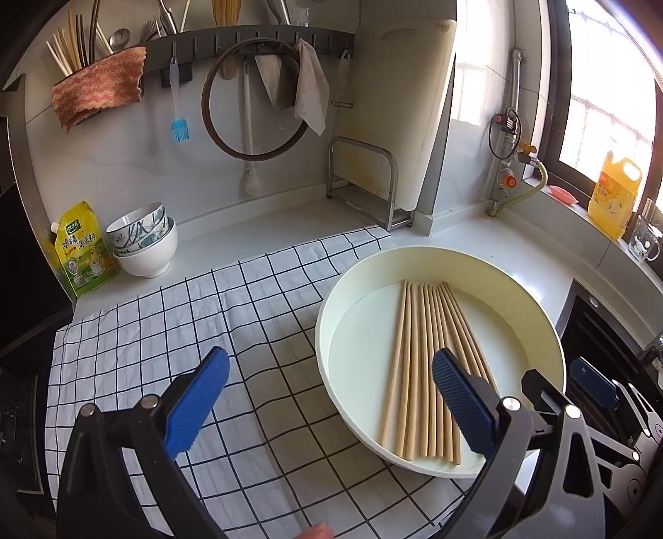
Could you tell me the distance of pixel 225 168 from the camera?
1.498 ft

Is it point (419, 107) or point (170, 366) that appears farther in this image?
point (419, 107)

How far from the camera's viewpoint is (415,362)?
0.254 meters

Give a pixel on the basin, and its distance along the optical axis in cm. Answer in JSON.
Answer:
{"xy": [332, 315], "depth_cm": 27.0}

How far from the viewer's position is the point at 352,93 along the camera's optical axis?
442mm

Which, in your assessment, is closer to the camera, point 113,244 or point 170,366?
point 170,366

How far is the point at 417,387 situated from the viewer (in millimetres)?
233

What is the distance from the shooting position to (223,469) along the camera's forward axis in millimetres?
179

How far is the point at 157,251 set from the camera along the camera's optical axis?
0.344 metres

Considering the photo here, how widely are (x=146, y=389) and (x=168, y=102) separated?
469 mm

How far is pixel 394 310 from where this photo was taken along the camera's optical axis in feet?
1.028

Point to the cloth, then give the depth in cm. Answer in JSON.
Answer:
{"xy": [166, 332], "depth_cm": 29.9}

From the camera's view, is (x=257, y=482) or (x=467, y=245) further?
(x=467, y=245)

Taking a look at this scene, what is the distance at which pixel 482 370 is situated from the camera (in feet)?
0.771

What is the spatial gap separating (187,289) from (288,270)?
165 millimetres

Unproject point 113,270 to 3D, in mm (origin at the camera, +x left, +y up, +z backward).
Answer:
(448, 16, -379)

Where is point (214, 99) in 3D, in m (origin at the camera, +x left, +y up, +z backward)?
(0.221, 0.337, -0.354)

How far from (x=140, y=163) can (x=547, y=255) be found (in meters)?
0.949

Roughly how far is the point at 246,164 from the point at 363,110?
0.269m
